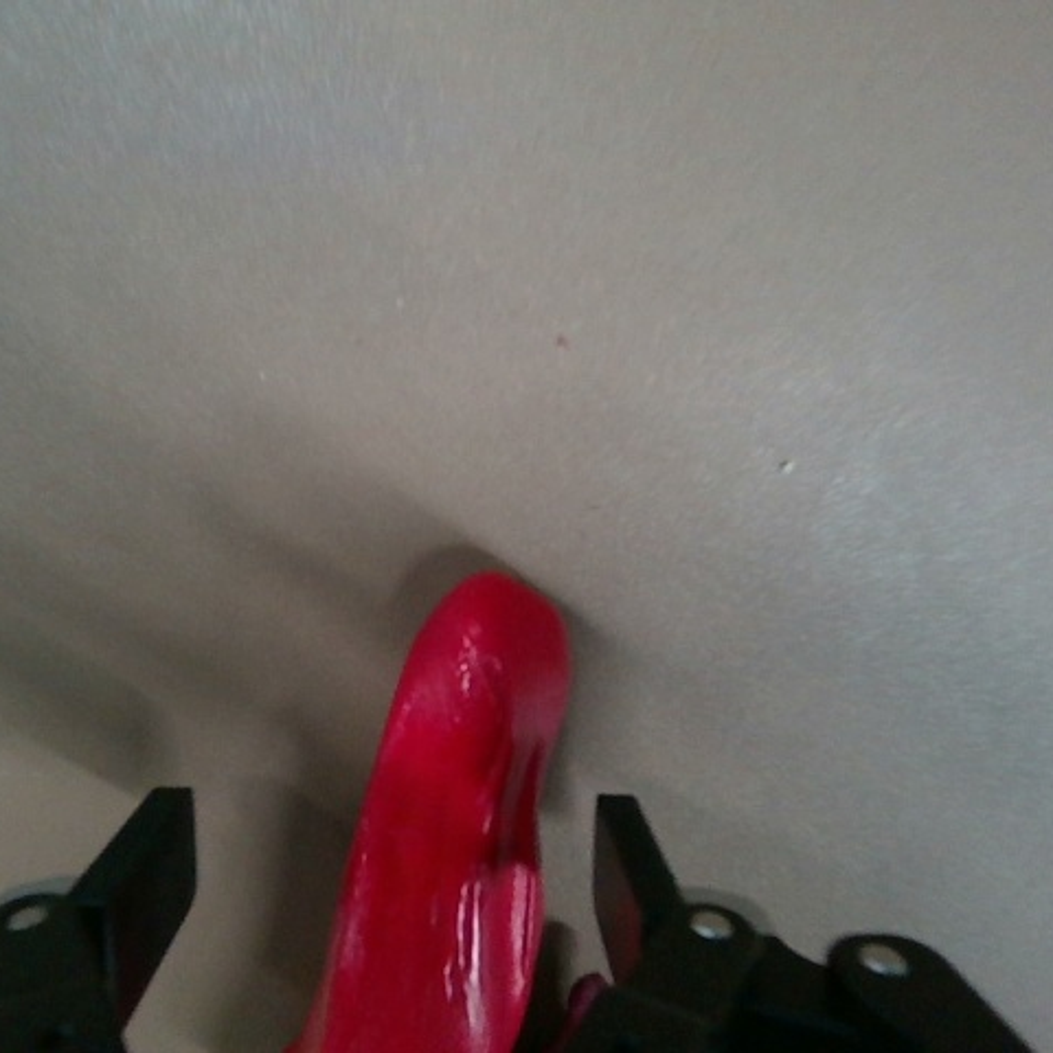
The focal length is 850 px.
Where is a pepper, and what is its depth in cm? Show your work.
Location: (437, 922)
Edges: (364, 804), (539, 856)
Size in pixels = √((539 − 364)² + (856 − 804)²) = 183 px
Real size ≈ 3.1 cm
Distance from the camera = focal length × real size ÷ size in pixels = 850 × 3.1 ÷ 183 = 14.4 cm
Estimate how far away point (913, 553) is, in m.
0.15
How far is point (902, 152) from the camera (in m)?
0.13
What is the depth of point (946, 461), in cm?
14.7
